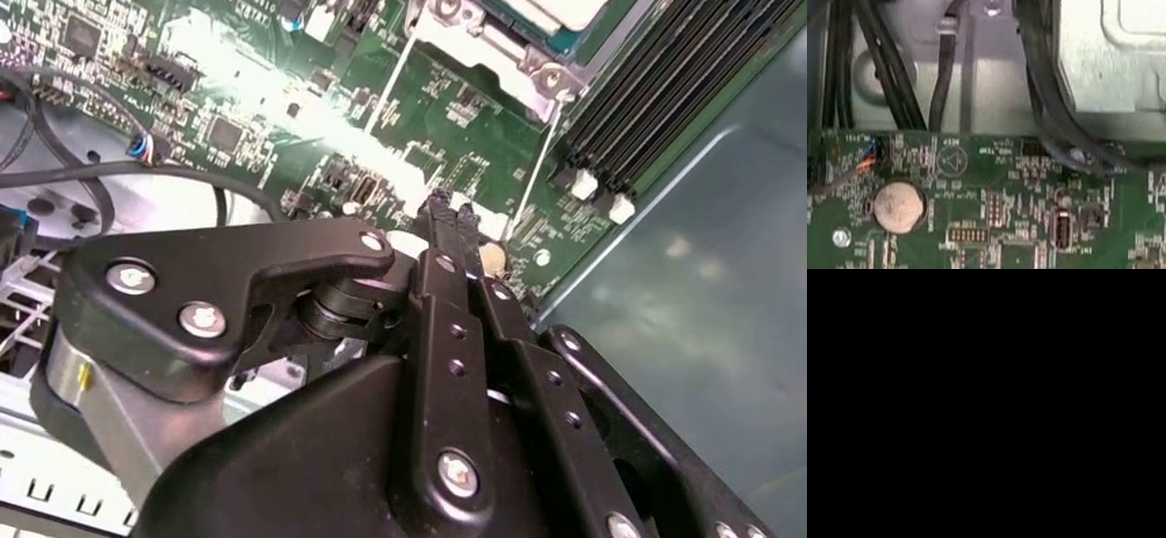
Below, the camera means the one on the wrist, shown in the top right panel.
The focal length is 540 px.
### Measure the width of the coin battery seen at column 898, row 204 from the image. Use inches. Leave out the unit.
0.9

